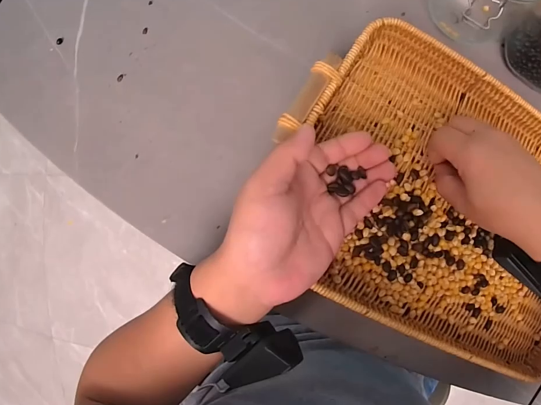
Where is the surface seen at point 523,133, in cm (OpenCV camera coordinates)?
(26.9, -7.2, 30.8)

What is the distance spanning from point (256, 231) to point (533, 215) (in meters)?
0.19

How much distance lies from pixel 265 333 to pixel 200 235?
12.6cm

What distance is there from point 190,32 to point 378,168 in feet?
0.81

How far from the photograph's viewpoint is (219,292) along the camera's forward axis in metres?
0.23

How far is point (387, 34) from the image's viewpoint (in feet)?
0.99

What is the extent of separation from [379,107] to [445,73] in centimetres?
8.0

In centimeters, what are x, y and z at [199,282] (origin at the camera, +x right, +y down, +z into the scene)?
(-5.1, 5.5, 24.2)

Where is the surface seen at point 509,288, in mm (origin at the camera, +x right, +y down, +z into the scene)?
(239, 96, 299)

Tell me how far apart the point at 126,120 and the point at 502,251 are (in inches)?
15.22

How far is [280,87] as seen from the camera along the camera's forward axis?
0.34 meters

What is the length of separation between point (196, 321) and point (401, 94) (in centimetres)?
27.4

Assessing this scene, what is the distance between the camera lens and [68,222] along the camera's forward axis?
1216 millimetres

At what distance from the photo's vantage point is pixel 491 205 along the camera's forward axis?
22.5cm

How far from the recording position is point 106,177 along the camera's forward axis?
0.34 meters

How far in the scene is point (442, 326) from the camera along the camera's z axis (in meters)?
0.31

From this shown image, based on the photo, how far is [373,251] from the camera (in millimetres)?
309

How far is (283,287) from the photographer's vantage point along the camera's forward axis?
238 millimetres
